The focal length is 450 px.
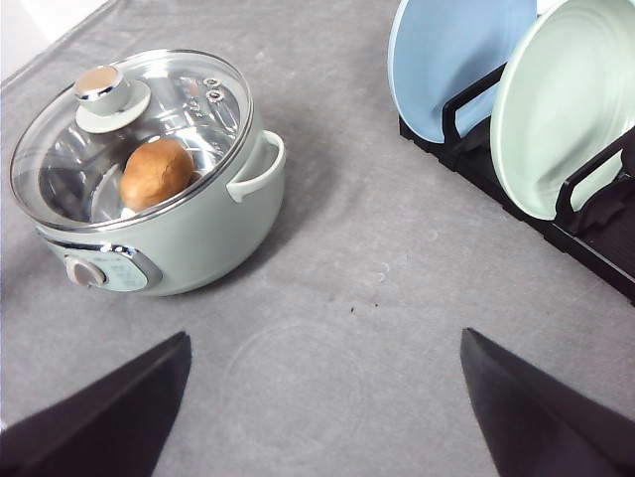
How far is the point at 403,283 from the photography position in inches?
17.58

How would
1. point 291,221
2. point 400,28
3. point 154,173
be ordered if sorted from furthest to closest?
point 291,221, point 154,173, point 400,28

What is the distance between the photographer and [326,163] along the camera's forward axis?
0.56 metres

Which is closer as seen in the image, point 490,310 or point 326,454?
point 326,454

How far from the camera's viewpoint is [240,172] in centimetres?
40.4

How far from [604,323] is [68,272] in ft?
1.57

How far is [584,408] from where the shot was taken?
0.08 metres

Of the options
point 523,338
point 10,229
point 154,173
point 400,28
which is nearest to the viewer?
point 523,338

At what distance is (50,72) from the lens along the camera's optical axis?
0.79m

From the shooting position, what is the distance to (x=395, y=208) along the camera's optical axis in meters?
0.50

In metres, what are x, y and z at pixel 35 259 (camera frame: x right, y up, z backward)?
(-0.352, -0.027, -0.546)

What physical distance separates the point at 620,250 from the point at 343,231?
0.27 metres

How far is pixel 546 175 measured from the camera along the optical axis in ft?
1.44

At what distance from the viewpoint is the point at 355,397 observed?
15.37 inches

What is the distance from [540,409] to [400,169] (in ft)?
1.52

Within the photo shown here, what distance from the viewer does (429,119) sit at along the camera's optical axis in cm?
50.3

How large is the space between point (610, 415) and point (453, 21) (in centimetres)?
47.5

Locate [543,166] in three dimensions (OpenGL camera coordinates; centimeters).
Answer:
(20.9, 6.8, -43.5)

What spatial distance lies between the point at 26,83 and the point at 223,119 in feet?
1.67

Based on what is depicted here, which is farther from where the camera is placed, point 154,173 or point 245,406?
point 154,173

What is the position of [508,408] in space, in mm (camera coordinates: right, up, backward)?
(40, -37, -99)

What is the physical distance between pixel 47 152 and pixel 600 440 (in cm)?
53.1

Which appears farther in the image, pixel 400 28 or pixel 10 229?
pixel 10 229
